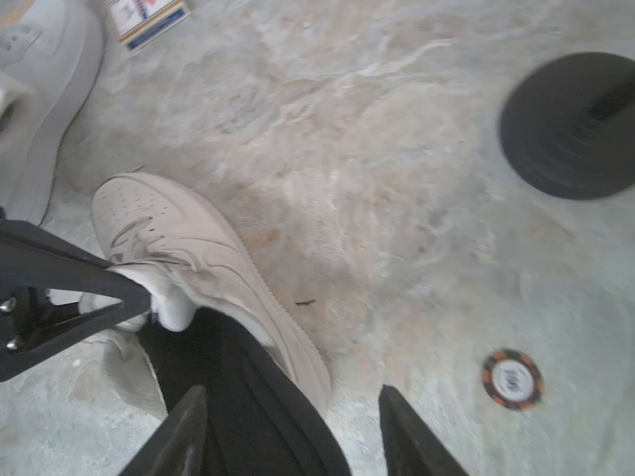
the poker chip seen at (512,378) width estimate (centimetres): 4.2
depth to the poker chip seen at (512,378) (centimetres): 22.1
